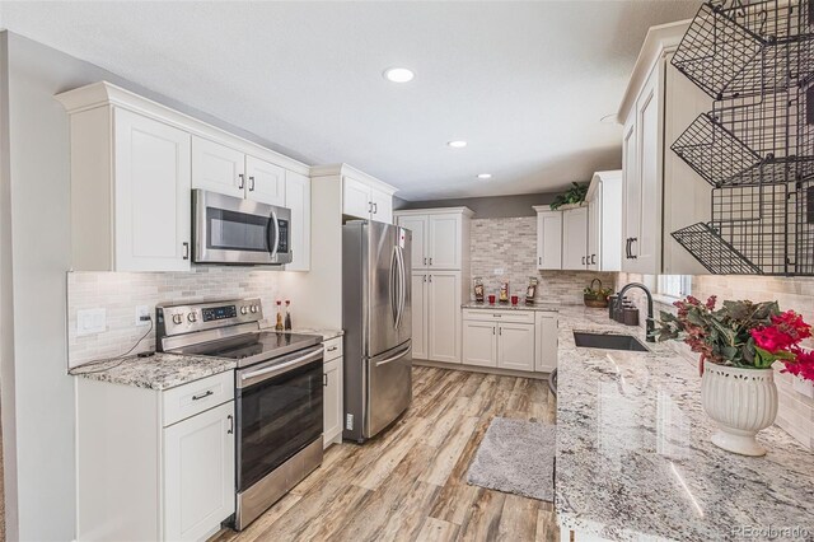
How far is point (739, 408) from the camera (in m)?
1.024
